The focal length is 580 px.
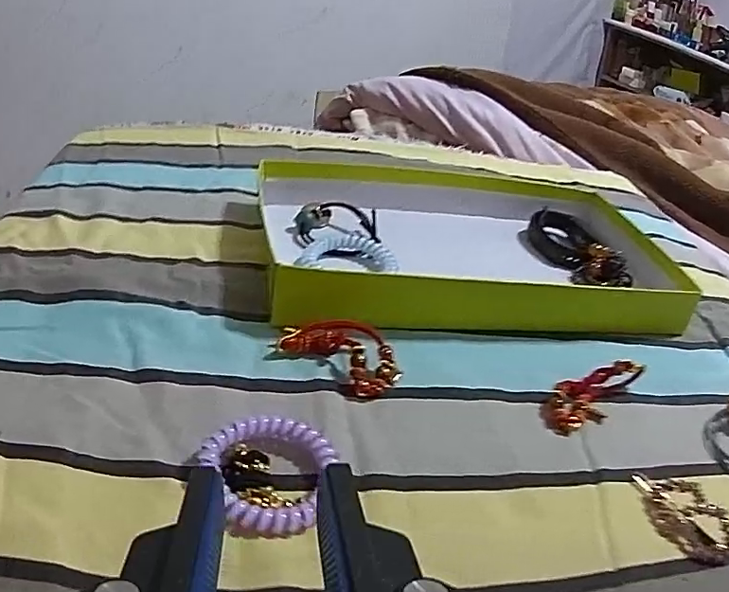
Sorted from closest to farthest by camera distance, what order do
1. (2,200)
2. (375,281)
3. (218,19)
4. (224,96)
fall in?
1. (375,281)
2. (2,200)
3. (218,19)
4. (224,96)

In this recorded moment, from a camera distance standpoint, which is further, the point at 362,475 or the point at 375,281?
the point at 375,281

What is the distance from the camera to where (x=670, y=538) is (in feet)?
0.690

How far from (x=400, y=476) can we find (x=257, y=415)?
6.1cm

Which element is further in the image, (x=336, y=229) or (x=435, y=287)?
(x=336, y=229)

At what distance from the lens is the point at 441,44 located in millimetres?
1731

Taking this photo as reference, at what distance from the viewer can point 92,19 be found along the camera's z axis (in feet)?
3.523

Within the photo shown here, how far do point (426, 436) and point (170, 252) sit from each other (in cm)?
18.7

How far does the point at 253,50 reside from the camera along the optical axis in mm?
1359

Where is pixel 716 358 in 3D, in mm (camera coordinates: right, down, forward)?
(240, 37, 340)

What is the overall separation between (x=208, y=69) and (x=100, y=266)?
1172 millimetres

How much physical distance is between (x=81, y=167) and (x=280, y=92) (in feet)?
3.734

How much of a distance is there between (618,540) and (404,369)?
127 millimetres

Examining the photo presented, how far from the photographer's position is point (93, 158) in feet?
1.443

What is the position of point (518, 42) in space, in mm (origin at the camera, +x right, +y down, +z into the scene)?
(590, -923, 1949)

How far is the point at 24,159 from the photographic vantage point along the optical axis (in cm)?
113.3

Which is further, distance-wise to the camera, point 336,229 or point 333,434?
point 336,229

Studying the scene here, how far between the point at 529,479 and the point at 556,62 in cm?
228.9

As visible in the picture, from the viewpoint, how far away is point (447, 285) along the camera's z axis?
28.9 centimetres

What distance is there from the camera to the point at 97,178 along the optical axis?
1.321ft

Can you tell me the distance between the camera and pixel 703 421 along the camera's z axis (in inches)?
11.12

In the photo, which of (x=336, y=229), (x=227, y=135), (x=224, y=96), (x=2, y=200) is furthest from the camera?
(x=224, y=96)

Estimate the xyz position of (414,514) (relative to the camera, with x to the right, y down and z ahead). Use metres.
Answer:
(0.020, 0.080, 0.206)
